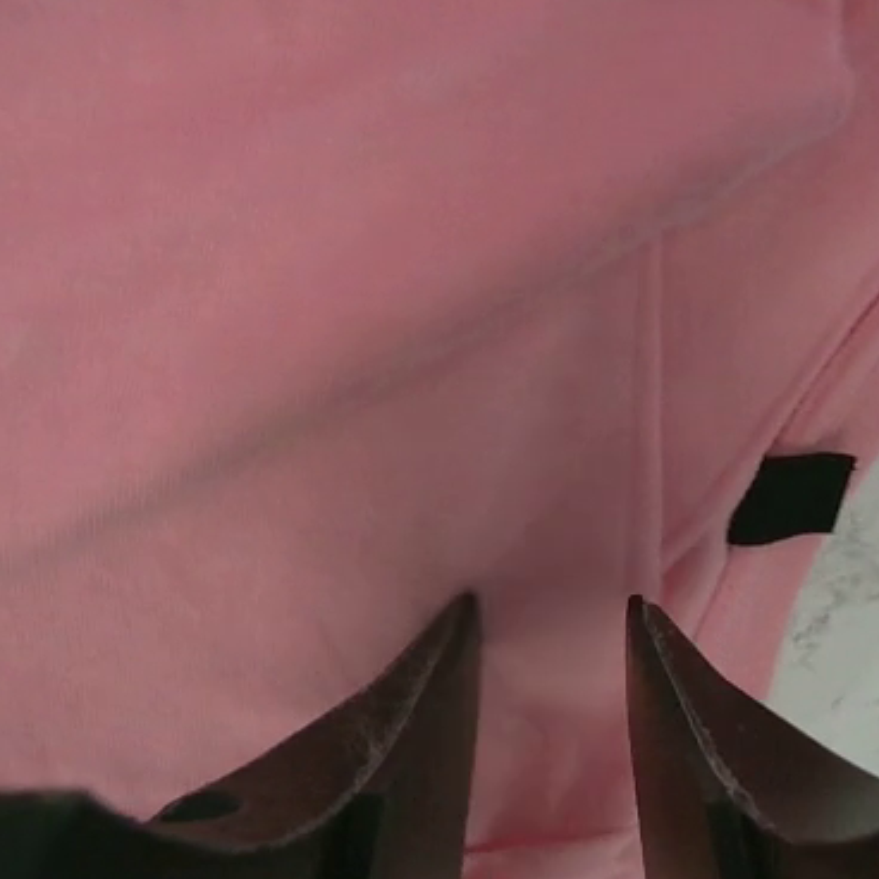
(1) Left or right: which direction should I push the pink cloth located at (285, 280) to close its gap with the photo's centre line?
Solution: right
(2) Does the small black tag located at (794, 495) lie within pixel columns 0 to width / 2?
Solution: no
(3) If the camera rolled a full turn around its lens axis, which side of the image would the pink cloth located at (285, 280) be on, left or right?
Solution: left
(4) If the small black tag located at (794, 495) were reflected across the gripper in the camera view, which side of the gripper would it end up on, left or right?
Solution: left
